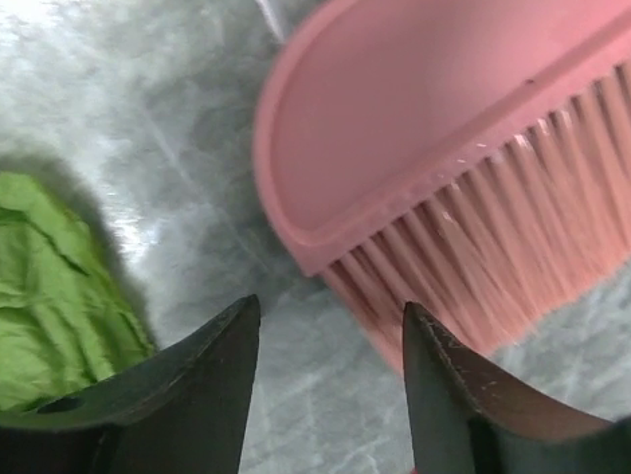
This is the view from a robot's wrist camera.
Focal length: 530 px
<question>Would you say the spot at (356, 271) lies more than 6 centimetres from where the camera is? Return a boolean.</question>
<answer>True</answer>
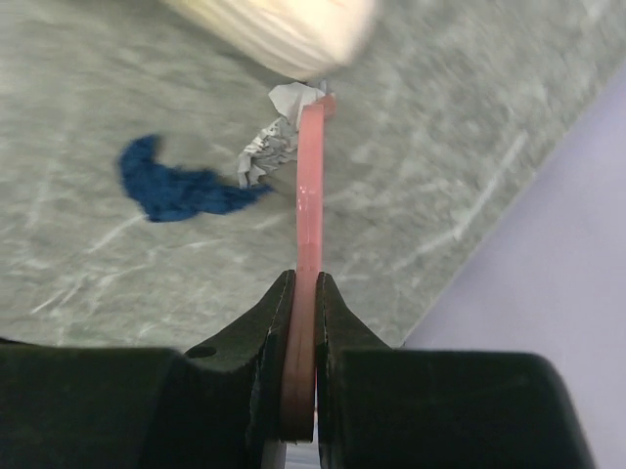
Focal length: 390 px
<question>Would you say the spot at (370, 325) lies more than 70 centimetres from where the camera is? Return a boolean.</question>
<answer>False</answer>
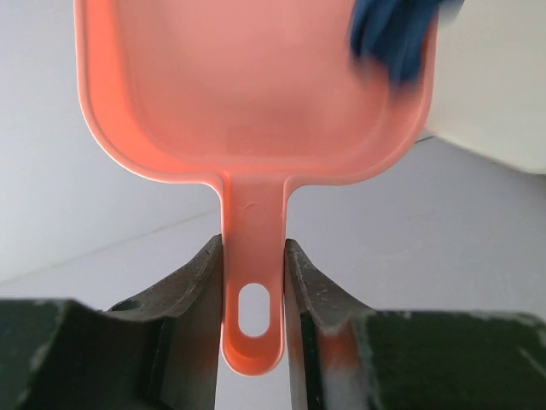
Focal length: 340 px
<question>Would you say the spot at (522, 257) lies more than 20 centimetres from where the camera is? Return a boolean.</question>
<answer>True</answer>
